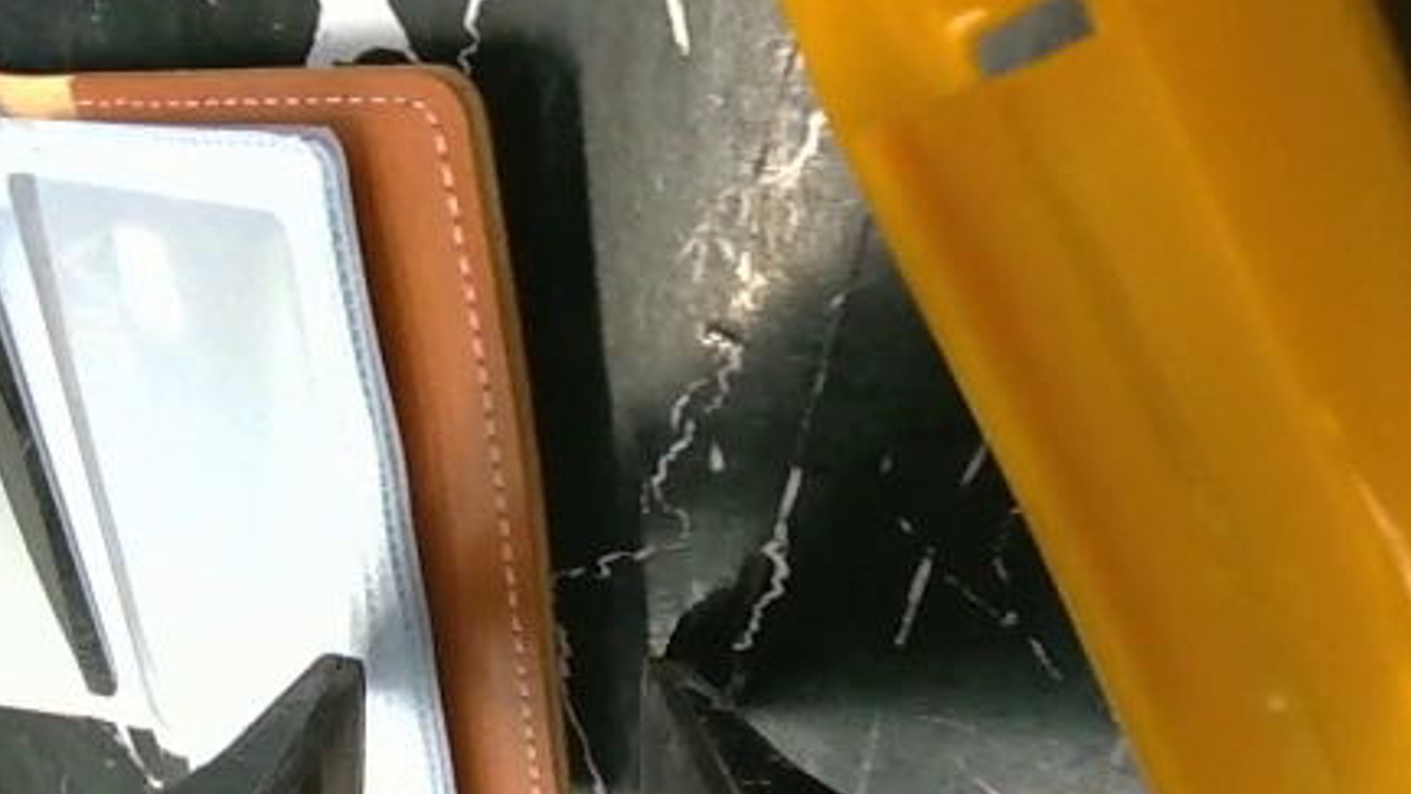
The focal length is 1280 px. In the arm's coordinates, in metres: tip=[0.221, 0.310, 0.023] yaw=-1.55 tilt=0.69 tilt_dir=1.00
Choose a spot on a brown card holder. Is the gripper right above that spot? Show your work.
Brown card holder: pixel (413, 122)
Spot straight below the gripper: (507, 693)
Error right in the image ≈ -0.008 m
Error up in the image ≈ 0.064 m
Image right, in the arm's axes = (cos(yaw), sin(yaw)) = (cos(-1.55), sin(-1.55)) = (0.021, -1.000)
Image up, in the arm's axes = (-sin(yaw), cos(yaw)) = (1.000, 0.021)
Move = error right * image right + error up * image up = -0.008 * (0.021, -1.000) + 0.064 * (1.000, 0.021) = (0.064, 0.009) m
New position = tip + move = (0.221, 0.310) + (0.064, 0.009) = (0.285, 0.319) m
Length of the move = sqrt(0.064^2 + 0.009^2) = 0.065 m
Lined up (within 0.02 m)? 0.065 >= 0.02, so no
